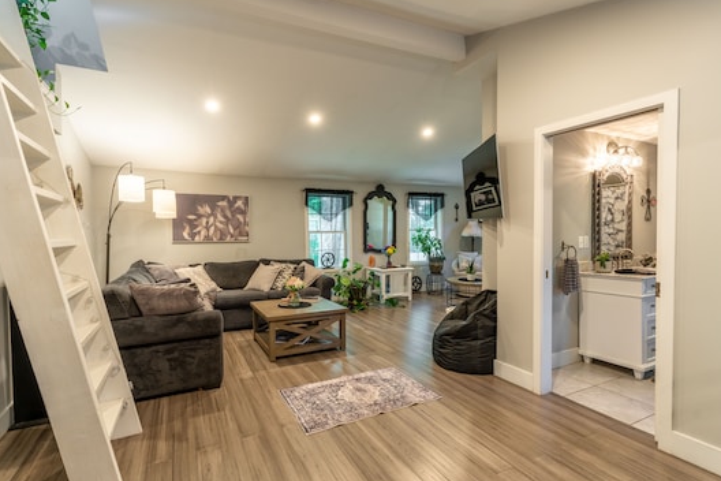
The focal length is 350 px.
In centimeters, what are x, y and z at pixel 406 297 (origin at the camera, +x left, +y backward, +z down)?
(-83, -657, 105)

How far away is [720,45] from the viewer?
1.86 metres

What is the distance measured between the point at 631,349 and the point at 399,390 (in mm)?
2032

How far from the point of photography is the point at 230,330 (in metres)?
4.65

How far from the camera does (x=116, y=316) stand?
8.47ft

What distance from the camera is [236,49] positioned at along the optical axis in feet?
10.7

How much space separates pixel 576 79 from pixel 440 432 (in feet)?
8.24

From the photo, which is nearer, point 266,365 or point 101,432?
point 101,432

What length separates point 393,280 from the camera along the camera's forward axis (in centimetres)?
659

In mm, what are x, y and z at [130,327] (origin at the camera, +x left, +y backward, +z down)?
(1724, -2566, 648)

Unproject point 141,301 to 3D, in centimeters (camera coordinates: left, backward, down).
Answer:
(168, -263, 47)

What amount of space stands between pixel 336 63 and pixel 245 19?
103cm

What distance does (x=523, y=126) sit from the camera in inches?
112

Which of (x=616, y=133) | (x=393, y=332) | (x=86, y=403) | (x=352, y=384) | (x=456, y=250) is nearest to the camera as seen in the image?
(x=86, y=403)

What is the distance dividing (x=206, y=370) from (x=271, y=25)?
9.59 ft

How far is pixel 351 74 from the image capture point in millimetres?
3821

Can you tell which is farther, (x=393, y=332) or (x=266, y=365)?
(x=393, y=332)

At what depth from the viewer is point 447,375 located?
3.13 m

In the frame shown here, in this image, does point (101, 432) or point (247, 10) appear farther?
point (247, 10)

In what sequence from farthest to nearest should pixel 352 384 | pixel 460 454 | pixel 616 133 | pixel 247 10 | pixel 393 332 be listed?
pixel 393 332
pixel 616 133
pixel 352 384
pixel 247 10
pixel 460 454

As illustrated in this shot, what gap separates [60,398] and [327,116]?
12.9 ft

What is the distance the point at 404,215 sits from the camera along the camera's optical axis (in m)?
7.52

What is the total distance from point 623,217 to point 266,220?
16.5 ft
